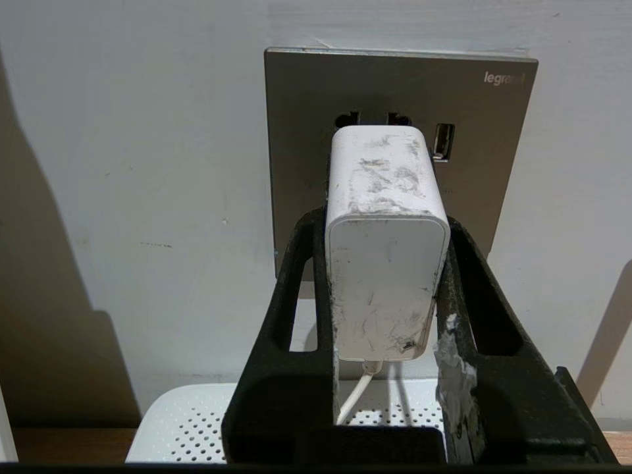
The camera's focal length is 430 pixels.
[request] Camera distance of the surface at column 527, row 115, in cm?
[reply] 14.9
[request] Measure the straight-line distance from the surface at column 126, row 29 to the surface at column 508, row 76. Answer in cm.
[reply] 12.4
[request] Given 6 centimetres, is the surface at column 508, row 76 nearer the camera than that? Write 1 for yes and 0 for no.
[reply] 0
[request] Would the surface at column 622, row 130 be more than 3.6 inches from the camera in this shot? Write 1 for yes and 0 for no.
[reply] 1
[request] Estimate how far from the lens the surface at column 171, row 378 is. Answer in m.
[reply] 0.216
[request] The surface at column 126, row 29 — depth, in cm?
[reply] 14.2
